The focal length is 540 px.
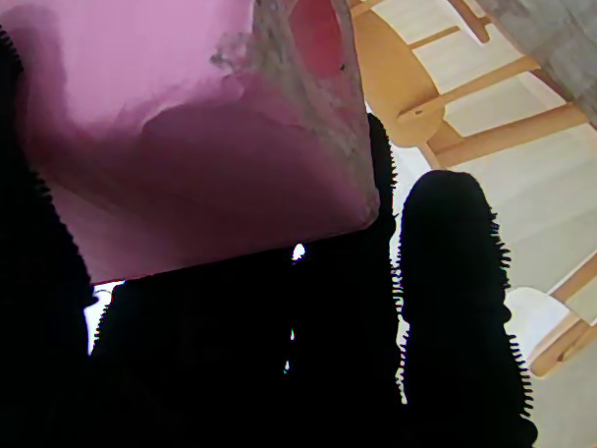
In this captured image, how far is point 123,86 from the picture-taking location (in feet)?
0.24

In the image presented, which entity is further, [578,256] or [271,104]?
[578,256]

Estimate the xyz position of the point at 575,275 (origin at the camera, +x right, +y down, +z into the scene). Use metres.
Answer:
(0.181, 0.033, 0.387)

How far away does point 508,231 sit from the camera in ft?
1.31

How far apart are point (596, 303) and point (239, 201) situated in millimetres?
358

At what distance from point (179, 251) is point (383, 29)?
42.5 centimetres

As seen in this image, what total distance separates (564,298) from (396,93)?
0.19 metres

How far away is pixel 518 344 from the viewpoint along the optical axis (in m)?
0.37

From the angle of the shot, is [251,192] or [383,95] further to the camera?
[383,95]

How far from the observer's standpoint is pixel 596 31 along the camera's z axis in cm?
33.6

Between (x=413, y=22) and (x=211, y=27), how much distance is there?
0.45 m

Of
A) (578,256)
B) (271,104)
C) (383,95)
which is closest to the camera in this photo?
(271,104)

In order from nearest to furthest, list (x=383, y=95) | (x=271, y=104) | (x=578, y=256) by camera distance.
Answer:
(x=271, y=104) < (x=578, y=256) < (x=383, y=95)

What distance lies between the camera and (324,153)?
0.08m

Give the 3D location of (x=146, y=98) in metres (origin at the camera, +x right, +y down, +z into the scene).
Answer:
(-0.021, -0.017, 0.071)

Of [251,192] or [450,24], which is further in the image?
[450,24]

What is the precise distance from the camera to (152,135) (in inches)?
2.91

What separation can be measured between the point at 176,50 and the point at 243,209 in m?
0.03

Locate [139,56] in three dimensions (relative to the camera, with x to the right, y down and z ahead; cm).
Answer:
(-2.3, -2.4, 7.4)

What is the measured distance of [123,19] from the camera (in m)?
0.08

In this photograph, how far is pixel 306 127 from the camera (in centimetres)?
7.8

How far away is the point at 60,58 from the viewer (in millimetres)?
81

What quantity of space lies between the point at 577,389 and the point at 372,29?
1.026ft
